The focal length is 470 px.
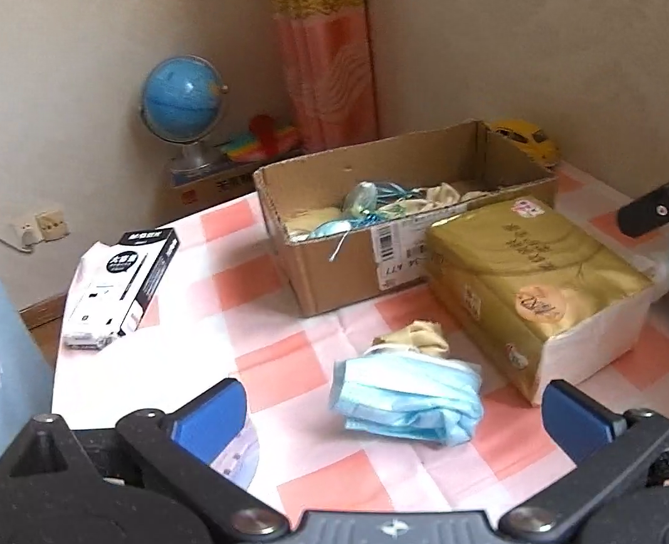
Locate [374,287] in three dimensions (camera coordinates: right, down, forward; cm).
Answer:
(2.9, 1.1, 35.0)

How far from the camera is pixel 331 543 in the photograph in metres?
0.05

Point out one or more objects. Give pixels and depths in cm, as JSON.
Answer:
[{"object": "crumpled face mask", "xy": [409, 401], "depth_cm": 23.2}]

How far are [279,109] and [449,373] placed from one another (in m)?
1.19

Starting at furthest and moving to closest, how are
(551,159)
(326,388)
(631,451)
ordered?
(551,159), (326,388), (631,451)

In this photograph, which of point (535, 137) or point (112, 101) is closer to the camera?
point (535, 137)

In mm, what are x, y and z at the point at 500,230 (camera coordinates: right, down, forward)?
(110, -28, 298)

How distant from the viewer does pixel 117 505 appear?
0.195 feet

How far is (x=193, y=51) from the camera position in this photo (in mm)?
1118

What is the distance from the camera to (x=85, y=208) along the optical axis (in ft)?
3.98

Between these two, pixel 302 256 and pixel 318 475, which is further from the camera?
pixel 302 256

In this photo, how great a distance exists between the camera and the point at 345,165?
43.0cm

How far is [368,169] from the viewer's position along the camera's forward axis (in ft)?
1.44

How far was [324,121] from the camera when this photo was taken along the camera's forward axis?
0.92 metres

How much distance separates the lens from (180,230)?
0.49 metres

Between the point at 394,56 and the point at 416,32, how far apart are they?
0.10 metres

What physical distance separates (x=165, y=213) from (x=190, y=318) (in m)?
1.04

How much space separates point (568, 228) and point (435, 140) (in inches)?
7.48
